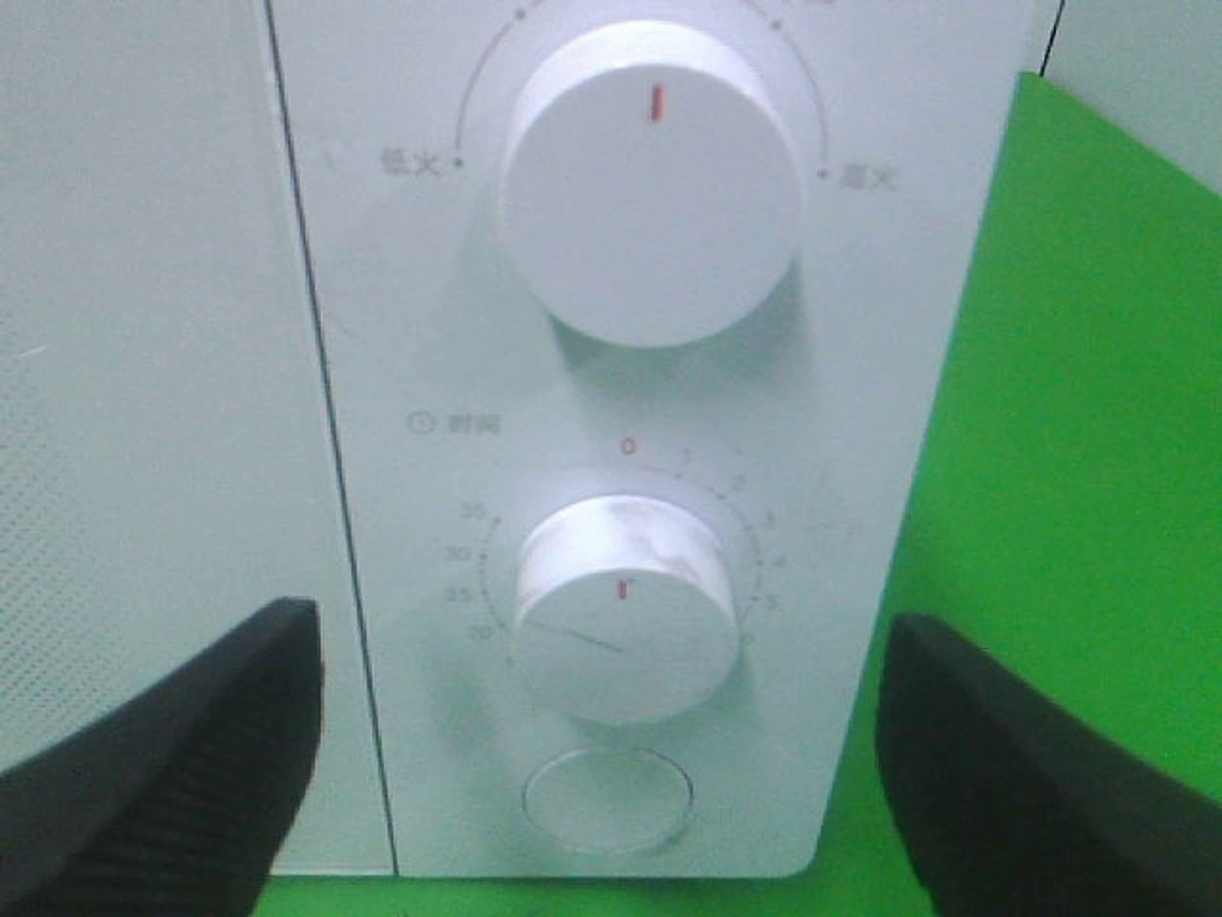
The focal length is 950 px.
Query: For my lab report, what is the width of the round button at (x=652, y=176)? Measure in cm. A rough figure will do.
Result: 4
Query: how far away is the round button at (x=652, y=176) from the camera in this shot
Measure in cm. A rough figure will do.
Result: 11
